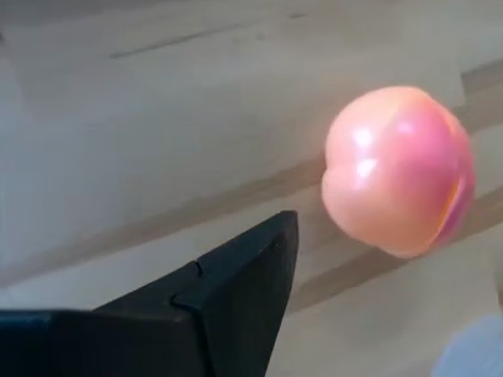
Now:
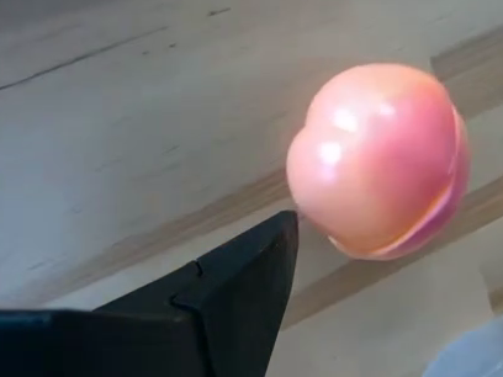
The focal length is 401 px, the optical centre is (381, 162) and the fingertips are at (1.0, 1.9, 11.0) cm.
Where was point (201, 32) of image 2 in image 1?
[279, 31]
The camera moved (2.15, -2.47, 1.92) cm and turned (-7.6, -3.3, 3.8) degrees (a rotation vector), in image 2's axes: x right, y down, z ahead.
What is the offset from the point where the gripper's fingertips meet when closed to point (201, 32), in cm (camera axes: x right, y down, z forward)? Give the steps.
In image 1: (279, 31)
Lens distortion: small
Corrected for the turn = (279, 31) rotated by (7.6, 3.3, -3.8) degrees = (288, -22)
Disparity in x = 288 − 201 = 87 px
Pixels from centre = 288 − 381 = -93 px
Depth = (focal length × move right − pixels from centre × move ahead) ÷ disparity = (401 × 2.15 − (-93) × 1.92) ÷ 87 = (862.15 − (-178.56)) ÷ 87 = 1040.71 ÷ 87 = 12.0 cm
Right of the camera = (x − centre x) × depth ÷ focal length = (201 − 381) × 12.0 ÷ 401 = -5.4 cm
Down from the camera = (y − centre y) × depth ÷ focal length = (32 − 162) × 12.0 ÷ 401 = -3.9 cm
Offset = (right, down, depth) − fingertips = (-5.4, -3.9, 12.0) − (1.0, 1.9, 11.0) = (-6.4, -5.8, 1.0) cm
Would the fingertips close on that exact spot? no
